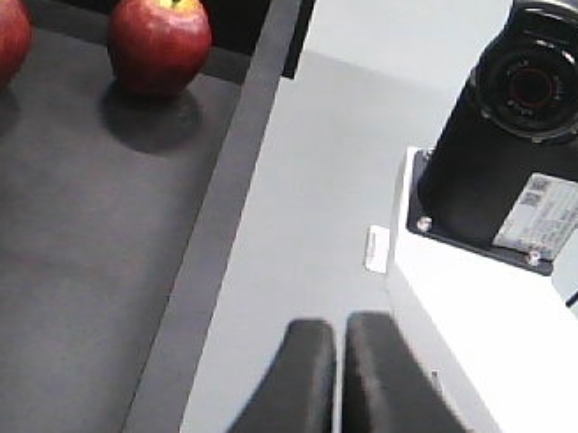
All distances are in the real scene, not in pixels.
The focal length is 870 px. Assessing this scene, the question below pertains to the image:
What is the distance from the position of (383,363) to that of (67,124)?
1.900 feet

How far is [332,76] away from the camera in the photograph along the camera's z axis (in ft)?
6.765

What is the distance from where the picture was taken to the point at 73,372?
49.7 centimetres

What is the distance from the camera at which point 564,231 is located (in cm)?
50.2

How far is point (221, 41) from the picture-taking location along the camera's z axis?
757 millimetres

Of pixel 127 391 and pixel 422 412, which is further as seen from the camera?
pixel 127 391

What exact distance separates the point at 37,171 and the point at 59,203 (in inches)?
1.36

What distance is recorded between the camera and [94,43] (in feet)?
2.379

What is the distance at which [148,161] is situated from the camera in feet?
2.092

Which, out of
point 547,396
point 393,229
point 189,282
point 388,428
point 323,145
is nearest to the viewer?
point 388,428

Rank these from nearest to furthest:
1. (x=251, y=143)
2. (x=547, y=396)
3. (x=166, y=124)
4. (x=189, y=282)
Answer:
(x=547, y=396), (x=189, y=282), (x=251, y=143), (x=166, y=124)

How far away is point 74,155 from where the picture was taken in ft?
2.046

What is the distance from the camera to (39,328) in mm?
513

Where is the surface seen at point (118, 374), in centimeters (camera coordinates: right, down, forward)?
(-9.4, 8.8, 50.4)

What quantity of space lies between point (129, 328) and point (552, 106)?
275mm

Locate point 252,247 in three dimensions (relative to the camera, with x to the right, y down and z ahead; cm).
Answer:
(-6.4, 5.6, 159.5)

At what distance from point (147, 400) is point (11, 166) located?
256mm

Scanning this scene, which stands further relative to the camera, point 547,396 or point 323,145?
point 323,145

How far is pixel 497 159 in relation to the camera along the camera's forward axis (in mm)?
478

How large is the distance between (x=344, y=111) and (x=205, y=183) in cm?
136.1

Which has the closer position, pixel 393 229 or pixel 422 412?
pixel 422 412

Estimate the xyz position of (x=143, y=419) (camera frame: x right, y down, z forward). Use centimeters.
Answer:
(-6.5, 9.1, 40.5)

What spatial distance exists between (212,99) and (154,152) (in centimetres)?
8.7
